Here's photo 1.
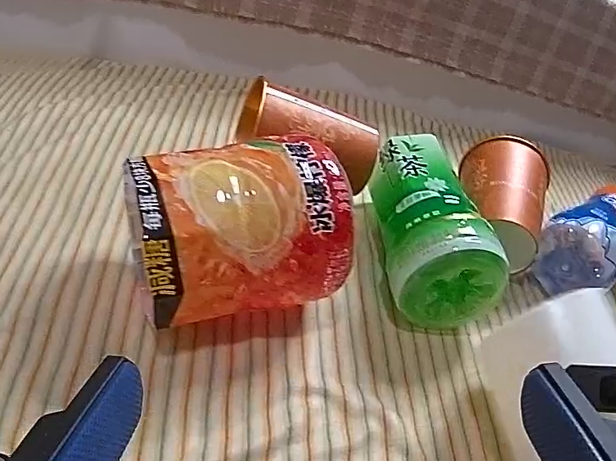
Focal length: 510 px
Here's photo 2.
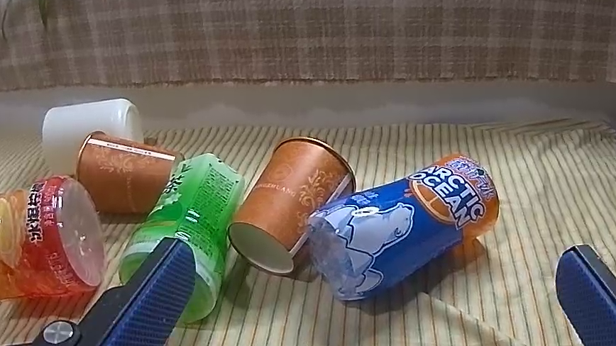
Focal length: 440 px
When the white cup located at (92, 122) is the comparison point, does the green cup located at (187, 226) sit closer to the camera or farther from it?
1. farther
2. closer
2
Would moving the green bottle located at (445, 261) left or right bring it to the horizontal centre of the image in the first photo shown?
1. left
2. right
1
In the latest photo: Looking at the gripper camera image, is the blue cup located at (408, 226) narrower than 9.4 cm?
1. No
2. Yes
2
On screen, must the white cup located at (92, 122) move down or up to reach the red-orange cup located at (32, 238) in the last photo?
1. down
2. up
1
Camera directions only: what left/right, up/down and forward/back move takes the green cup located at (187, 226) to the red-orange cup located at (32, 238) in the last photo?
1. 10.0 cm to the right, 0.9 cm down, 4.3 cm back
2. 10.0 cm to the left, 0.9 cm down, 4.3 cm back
2
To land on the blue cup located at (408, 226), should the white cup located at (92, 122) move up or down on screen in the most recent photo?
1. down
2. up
1
